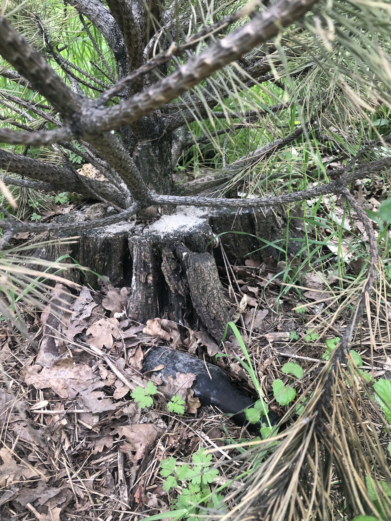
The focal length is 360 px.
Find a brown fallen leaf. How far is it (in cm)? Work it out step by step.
Position in the image: (60, 377)
Edges: (24, 377), (94, 377)
Size in pixels = 94 - 24 = 70 px
Real size ≈ 11.9 cm
Depth = focal length * real size / size in pixels = 360 * 11.9 / 70 = 61.2 cm
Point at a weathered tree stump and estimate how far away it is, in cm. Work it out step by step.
Position in the image: (177, 260)
Edges: (35, 254), (299, 246)
Size in pixels = sqrt((299 - 35)^2 + (254 - 246)^2) = 264 px
Real size ≈ 53.7 cm
Depth = focal length * real size / size in pixels = 360 * 53.7 / 264 = 73.2 cm
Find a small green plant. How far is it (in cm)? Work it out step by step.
Position in the image: (191, 483)
Edges: (171, 456), (201, 509)
Size in pixels = sqrt((201 - 171)^2 + (509 - 456)^2) = 61 px
Real size ≈ 8.4 cm
Depth = focal length * real size / size in pixels = 360 * 8.4 / 61 = 49.6 cm
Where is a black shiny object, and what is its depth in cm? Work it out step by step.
Position in the image: (204, 383)
Edges: (150, 350), (275, 424)
Size in pixels = sqrt((275 - 150)^2 + (424 - 350)^2) = 145 px
Real size ≈ 24.7 cm
Depth = focal length * real size / size in pixels = 360 * 24.7 / 145 = 61.3 cm
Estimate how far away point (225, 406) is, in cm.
59.8
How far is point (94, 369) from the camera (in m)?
0.633
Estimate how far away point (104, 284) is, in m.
0.776
